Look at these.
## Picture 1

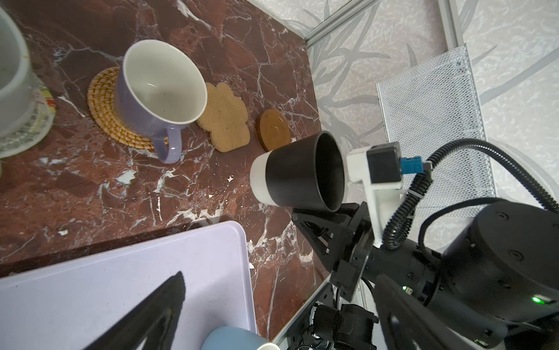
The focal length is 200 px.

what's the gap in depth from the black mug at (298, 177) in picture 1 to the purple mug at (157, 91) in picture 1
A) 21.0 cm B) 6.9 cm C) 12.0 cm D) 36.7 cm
B
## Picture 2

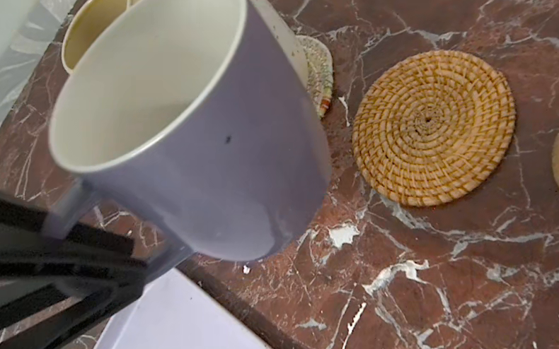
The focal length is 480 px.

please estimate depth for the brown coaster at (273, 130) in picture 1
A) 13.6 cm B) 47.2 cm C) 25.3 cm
B
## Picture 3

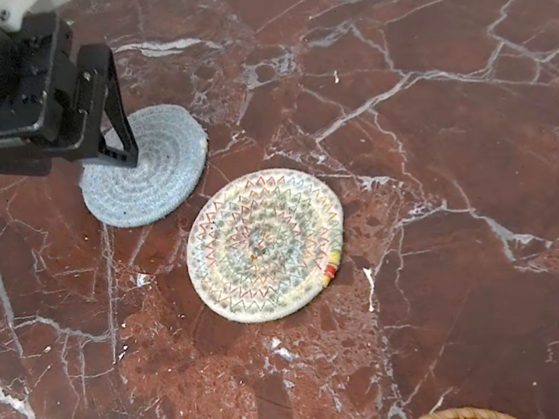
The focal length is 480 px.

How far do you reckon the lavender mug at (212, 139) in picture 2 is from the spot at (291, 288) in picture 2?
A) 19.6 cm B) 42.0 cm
A
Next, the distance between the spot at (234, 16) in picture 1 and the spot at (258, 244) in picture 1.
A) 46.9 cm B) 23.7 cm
A
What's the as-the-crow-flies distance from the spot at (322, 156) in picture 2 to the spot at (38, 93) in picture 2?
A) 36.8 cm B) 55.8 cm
B
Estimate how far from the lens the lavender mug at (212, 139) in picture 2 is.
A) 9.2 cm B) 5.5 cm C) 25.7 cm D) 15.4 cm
D
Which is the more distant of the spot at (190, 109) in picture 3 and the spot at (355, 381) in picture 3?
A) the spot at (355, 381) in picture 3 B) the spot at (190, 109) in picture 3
B
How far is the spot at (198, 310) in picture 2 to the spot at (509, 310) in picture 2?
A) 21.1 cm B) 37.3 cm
A
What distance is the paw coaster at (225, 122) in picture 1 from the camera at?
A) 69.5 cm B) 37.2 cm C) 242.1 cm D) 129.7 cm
B
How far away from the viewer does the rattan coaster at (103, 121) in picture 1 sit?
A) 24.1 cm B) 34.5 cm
A
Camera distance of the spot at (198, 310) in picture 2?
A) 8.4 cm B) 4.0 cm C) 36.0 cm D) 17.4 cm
C
